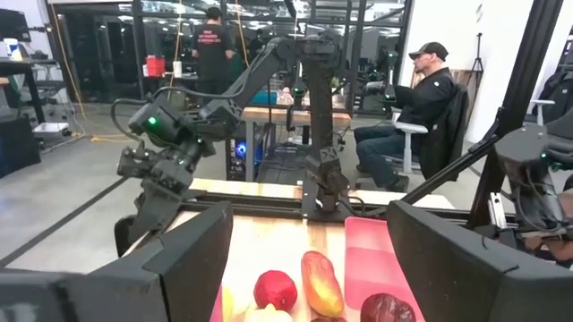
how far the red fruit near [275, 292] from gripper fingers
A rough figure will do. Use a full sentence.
Measured at the fingertips, my distance to the red fruit near [275, 292] is 0.36 m.

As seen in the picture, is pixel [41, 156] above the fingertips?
Yes.

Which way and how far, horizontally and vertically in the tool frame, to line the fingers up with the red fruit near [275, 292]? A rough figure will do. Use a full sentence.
Move the gripper 0.03 m to the left and 0.27 m down.

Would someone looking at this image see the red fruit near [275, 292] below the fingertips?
Yes.

